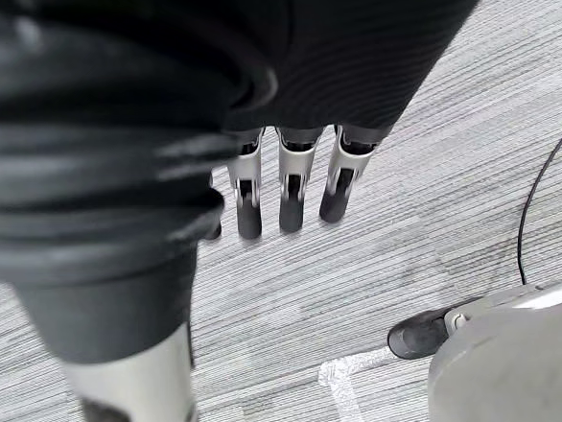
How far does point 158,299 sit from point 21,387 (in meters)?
1.125

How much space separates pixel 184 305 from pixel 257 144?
8.0cm

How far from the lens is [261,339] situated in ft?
1.901

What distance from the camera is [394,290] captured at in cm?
52.7

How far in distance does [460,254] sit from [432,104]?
0.945ft

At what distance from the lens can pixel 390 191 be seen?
0.562 meters

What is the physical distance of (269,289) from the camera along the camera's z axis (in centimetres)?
59.7

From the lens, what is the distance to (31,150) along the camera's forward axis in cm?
3.9

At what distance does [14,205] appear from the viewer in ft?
0.133

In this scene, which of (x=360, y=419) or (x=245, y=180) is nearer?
(x=245, y=180)

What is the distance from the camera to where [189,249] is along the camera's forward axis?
0.061 m

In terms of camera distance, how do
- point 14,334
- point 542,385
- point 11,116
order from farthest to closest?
point 14,334
point 542,385
point 11,116

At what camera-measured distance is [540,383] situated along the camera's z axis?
11.9 centimetres

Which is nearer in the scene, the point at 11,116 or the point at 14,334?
the point at 11,116

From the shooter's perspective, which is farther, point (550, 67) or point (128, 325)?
point (550, 67)

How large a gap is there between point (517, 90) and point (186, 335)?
68.7 centimetres

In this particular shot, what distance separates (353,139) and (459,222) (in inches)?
19.76

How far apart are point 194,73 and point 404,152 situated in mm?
587

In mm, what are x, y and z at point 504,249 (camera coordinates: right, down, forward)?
(376, 66, 493)

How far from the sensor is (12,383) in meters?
0.790

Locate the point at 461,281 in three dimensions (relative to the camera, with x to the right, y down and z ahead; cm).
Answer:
(31.0, 12.2, 50.0)

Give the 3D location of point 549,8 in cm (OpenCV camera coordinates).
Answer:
(48.8, -37.0, 53.7)

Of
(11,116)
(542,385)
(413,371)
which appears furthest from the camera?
(413,371)
